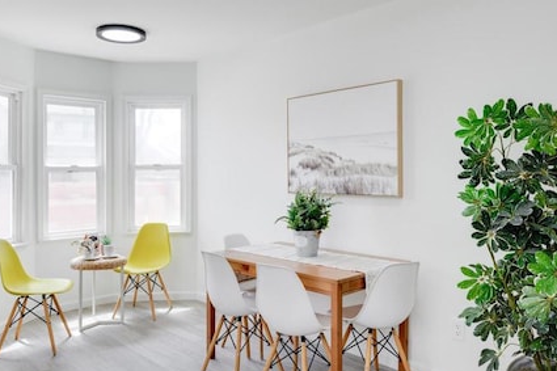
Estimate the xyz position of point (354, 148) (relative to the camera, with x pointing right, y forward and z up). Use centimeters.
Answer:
(56, 368, 27)

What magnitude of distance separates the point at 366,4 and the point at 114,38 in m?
2.07

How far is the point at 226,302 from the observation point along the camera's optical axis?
317 cm

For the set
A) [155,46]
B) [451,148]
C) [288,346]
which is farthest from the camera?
[155,46]

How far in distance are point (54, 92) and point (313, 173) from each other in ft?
8.91

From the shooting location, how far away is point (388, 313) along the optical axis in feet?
9.56

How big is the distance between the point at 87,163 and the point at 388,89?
10.6 feet

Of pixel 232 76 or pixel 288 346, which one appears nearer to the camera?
pixel 288 346

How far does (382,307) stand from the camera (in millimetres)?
2878

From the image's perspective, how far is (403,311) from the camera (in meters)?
2.97

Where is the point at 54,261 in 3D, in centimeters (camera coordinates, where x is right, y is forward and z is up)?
(-222, 481, -75)

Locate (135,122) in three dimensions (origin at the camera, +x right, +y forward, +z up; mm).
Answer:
(-1551, 5289, 683)

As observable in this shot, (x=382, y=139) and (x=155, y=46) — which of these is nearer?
(x=382, y=139)

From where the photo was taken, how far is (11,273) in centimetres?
381

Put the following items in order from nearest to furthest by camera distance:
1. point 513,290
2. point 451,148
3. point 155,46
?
1. point 513,290
2. point 451,148
3. point 155,46

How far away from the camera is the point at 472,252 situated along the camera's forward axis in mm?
3043

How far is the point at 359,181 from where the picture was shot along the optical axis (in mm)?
3633

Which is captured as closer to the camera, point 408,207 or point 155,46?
point 408,207

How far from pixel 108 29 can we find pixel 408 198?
105 inches

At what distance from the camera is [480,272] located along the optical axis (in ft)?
7.89

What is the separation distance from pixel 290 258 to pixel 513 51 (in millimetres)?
1925

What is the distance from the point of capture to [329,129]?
3840 millimetres

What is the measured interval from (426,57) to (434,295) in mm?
1570
